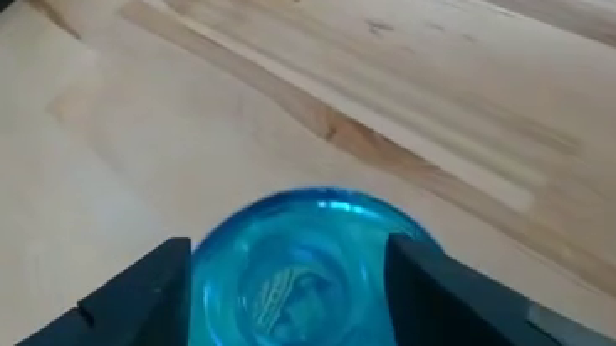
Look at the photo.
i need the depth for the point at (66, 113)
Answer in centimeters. I'd estimate 28.2 centimeters.
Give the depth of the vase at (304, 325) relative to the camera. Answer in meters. 0.121 meters or so.
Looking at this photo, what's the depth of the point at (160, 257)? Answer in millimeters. Roughly 90 millimeters.
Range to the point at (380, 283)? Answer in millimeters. Looks like 122 millimeters.
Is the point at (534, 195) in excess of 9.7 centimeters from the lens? yes
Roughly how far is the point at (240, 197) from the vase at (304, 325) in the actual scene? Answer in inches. Estimated: 4.7 inches.
